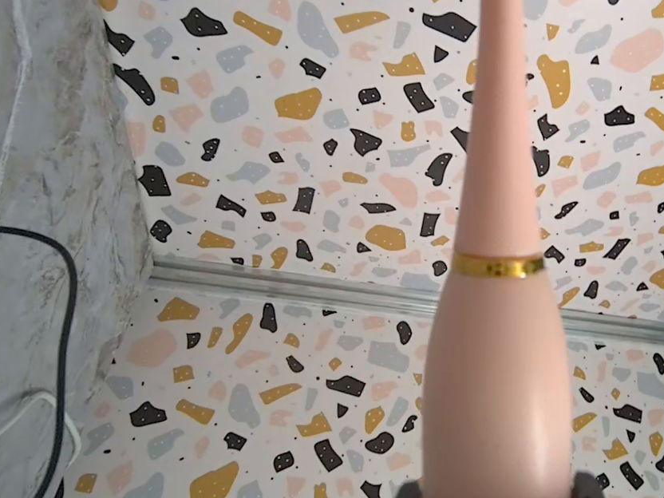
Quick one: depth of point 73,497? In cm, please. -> It's about 76.4 centimetres away.
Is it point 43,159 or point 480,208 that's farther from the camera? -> Point 43,159 is farther.
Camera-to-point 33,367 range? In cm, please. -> That's 59.6 centimetres.
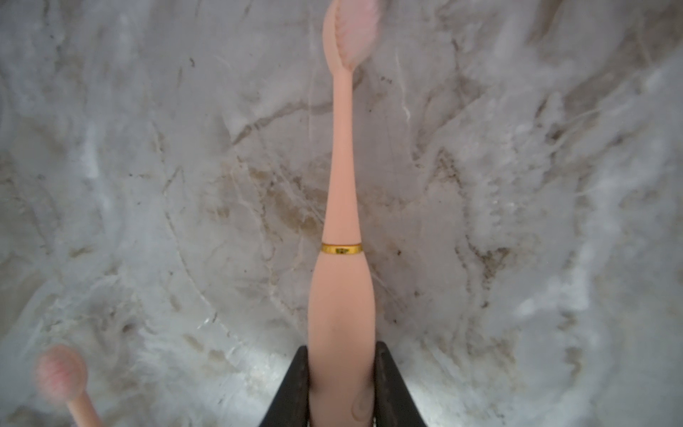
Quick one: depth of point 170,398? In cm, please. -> It's about 10.8 centimetres away.
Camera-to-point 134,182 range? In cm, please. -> That's 10.2 centimetres.
